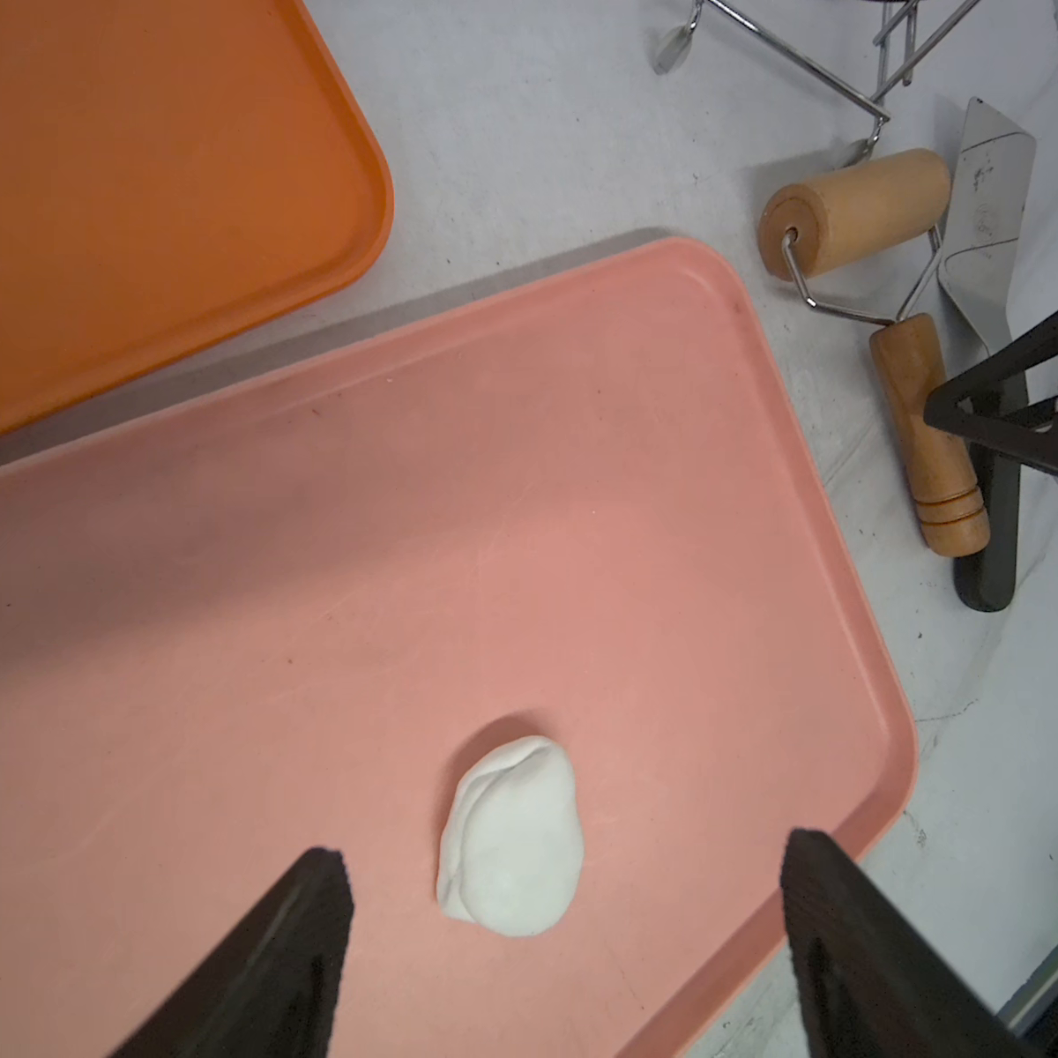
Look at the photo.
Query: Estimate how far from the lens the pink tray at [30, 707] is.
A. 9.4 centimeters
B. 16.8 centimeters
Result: B. 16.8 centimeters
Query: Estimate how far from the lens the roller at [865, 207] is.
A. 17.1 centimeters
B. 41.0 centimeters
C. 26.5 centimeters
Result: C. 26.5 centimeters
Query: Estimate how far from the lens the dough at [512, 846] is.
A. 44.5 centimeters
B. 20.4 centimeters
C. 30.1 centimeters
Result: B. 20.4 centimeters
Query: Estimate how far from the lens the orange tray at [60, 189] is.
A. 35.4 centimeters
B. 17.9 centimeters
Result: B. 17.9 centimeters
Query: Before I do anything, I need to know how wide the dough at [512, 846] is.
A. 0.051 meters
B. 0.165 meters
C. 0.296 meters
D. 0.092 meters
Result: A. 0.051 meters
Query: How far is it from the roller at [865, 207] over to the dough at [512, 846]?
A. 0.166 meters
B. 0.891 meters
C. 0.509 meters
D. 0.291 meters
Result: D. 0.291 meters
